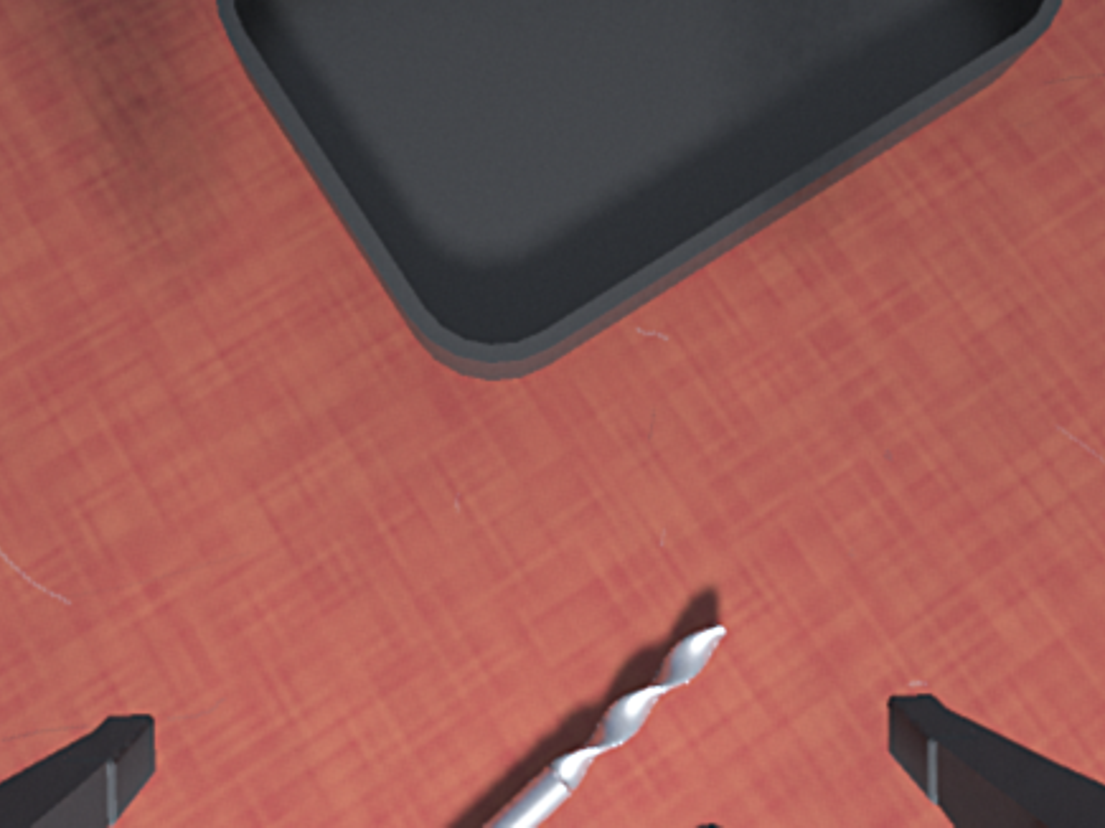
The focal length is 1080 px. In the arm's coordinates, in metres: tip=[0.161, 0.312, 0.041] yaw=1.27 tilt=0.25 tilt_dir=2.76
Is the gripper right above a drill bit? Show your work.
Drill bit: at (605, 735)
Spot straight below the gripper: (514, 689)
Offset right in the picture ~ 0.018 m
Offset up in the picture ~ -0.009 m
Picture right, in the arm's axes = (cos(yaw), sin(yaw)) = (cos(1.27), sin(1.27)) = (0.296, 0.955)
Picture up, in the arm's axes = (-sin(yaw), cos(yaw)) = (-0.955, 0.296)
Move = offset right * picture right + offset up * picture up = 0.018 * (0.296, 0.955) + (-0.009) * (-0.955, 0.296) = (0.014, 0.015) m
Goal = tip + move = (0.161, 0.312) + (0.014, 0.015) = (0.175, 0.327) m
Distance to move = sqrt(0.014**2 + 0.015**2) = 0.021 m
Lined up (within 0.02 m)? 0.021 >= 0.02, so no
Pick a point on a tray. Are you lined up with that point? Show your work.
Tray: at (616, 59)
Spot straight below the gripper: (514, 689)
Offset right in the picture ~ 0.028 m
Offset up in the picture ~ 0.145 m
Picture right, in the arm's axes = (cos(yaw), sin(yaw)) = (cos(1.27), sin(1.27)) = (0.296, 0.955)
Picture up, in the arm's axes = (-sin(yaw), cos(yaw)) = (-0.955, 0.296)
Move = offset right * picture right + offset up * picture up = 0.028 * (0.296, 0.955) + 0.145 * (-0.955, 0.296) = (-0.130, 0.070) m
Goal = tip + move = (0.161, 0.312) + (-0.130, 0.070) = (0.031, 0.382) m
Distance to move = sqrt((-0.130)**2 + 0.070**2) = 0.148 m
Lined up (within 0.02 m)? 0.148 >= 0.02, so no
